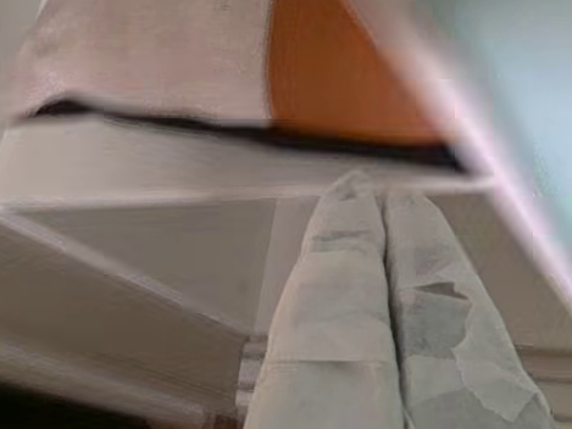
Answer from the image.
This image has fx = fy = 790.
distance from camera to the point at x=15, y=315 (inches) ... 28
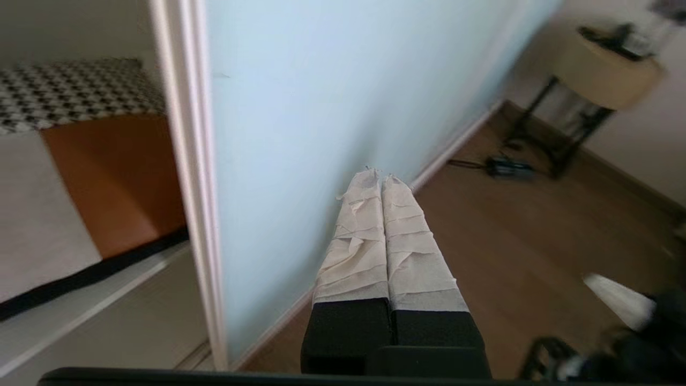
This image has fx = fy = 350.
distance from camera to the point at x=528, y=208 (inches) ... 60
